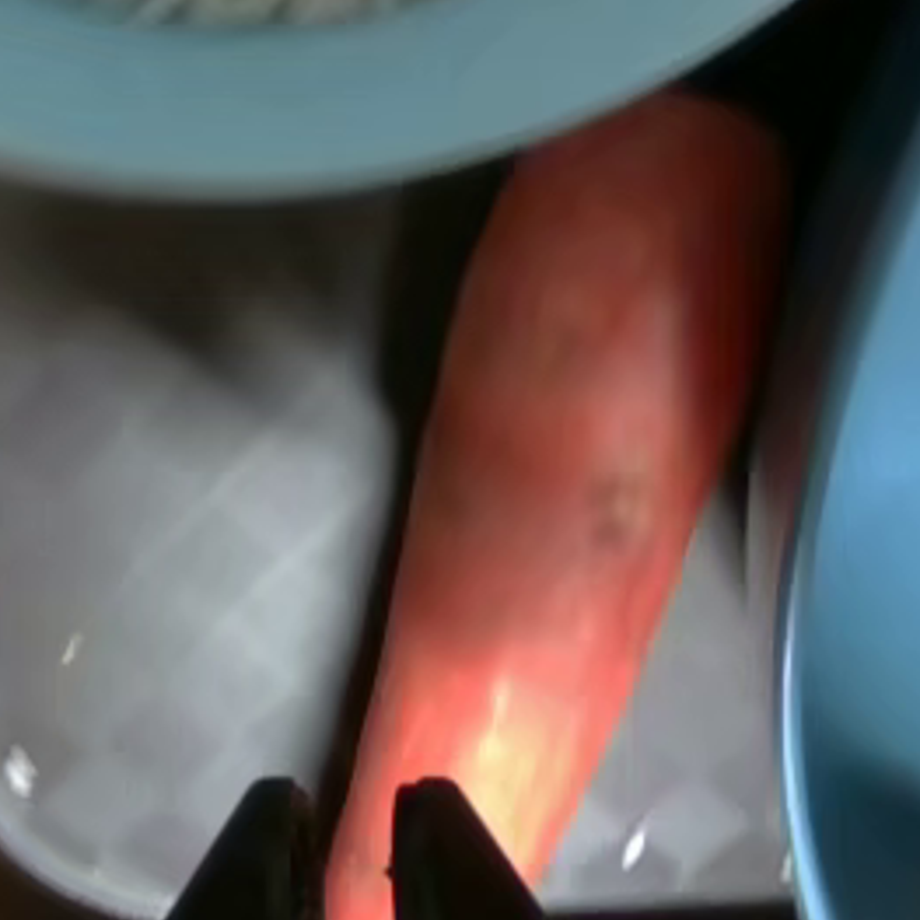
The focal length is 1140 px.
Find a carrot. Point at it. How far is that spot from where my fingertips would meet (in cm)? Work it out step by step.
Where the fingertips would meet: pixel (343, 833), depth ~ 9.5 cm
Carrot: pixel (606, 341), depth ~ 10.9 cm
Forward = object depth - fingertip depth = 10.9 - 9.5 = 1.4 cm
Right of the fingertips ~ 2.5 cm
Down from the fingertips ~ -4.2 cm
Total distance = sqrt(forward**2 + right**2 + down**2) = sqrt(1.4**2 + 2.5**2 + (-4.2)**2) = 5.1 cm
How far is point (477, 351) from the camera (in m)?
0.12
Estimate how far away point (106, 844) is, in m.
0.15
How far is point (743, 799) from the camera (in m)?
0.15
